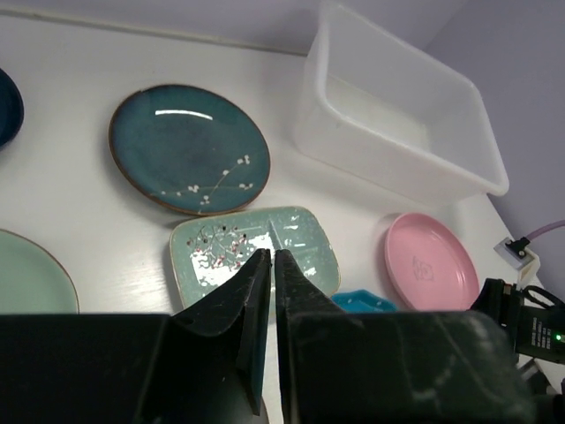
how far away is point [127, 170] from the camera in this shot 40.0 centimetres
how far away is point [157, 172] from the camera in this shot 43.0 centimetres
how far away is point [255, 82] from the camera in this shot 61.0 centimetres
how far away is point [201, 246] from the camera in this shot 41.9 centimetres
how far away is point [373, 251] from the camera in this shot 54.9 centimetres
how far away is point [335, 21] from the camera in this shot 62.9 centimetres
